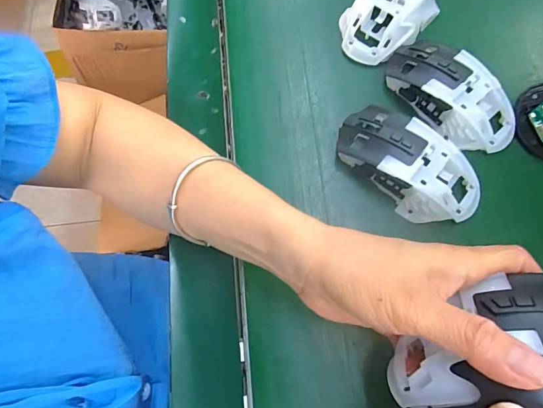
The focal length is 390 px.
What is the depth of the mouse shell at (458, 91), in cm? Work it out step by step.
Edges: (396, 51), (510, 144)
Actual size ≈ 12.0 cm
Apparent size = √((510 − 396)² + (144 − 51)²) = 147 px
Depth = focal length × actual size / apparent size = 390 × 12.0 / 147 = 31.8 cm
